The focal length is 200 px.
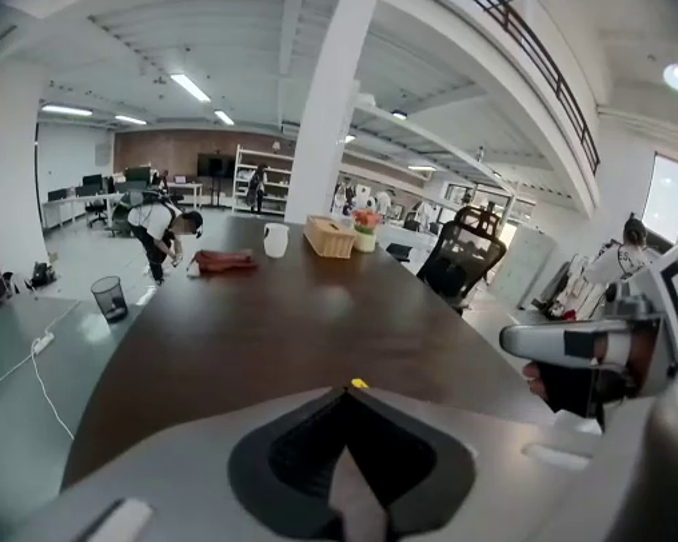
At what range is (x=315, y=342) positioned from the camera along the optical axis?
0.329 meters

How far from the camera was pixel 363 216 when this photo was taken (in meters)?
0.796

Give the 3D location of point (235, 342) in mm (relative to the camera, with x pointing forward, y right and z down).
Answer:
(286, -165, 110)

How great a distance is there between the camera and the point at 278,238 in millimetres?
582

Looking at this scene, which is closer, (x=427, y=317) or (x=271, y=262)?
(x=427, y=317)

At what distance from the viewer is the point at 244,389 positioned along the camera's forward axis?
219mm

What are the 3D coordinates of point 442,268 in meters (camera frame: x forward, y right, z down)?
(1.279, 0.704, -0.023)

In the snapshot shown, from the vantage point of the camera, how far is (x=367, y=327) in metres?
0.397

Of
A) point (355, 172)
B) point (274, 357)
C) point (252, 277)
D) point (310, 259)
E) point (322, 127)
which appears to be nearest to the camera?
point (274, 357)

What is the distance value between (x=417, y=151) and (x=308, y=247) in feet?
5.690

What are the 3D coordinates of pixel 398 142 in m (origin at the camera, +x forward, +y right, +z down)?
(1.663, 0.531, -1.192)

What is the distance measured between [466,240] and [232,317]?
52.81 inches

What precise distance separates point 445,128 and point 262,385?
4.215m

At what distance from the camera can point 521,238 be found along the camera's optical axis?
3583mm

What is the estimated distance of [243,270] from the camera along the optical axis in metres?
0.495

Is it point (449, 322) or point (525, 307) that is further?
point (525, 307)

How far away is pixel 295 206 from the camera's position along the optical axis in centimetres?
116.4

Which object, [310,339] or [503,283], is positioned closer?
[310,339]

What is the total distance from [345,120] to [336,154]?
0.207 metres

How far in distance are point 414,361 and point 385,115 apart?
1.401m

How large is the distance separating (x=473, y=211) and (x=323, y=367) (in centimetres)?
136.5

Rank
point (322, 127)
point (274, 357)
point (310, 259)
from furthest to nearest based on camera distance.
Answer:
1. point (322, 127)
2. point (310, 259)
3. point (274, 357)

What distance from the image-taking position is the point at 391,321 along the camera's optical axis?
0.436 m
